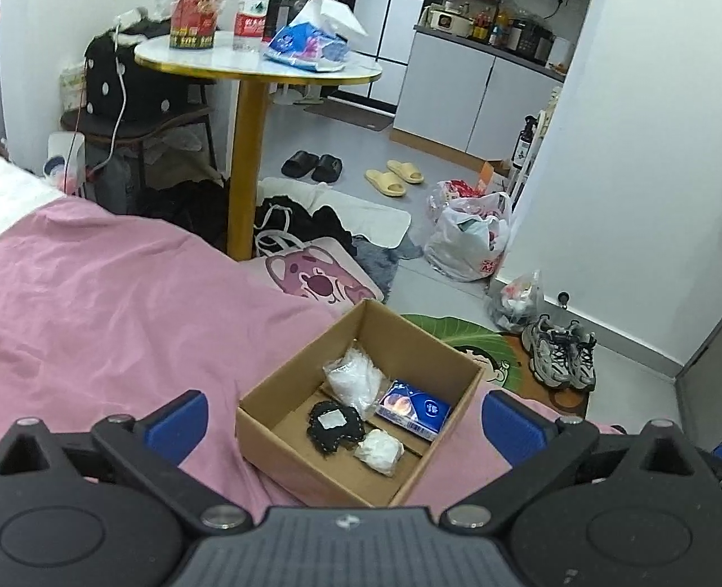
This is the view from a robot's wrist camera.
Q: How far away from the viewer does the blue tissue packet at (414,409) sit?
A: It's about 43.5 centimetres away.
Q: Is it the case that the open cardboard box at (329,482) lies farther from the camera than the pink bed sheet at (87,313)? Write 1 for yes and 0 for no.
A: 0
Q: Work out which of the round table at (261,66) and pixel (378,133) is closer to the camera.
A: The round table at (261,66), I think.
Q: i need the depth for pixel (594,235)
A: Its depth is about 124.5 centimetres.
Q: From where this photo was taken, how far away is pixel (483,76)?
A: 209.0 centimetres from the camera.
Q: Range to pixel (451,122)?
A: The depth is 232.6 centimetres.
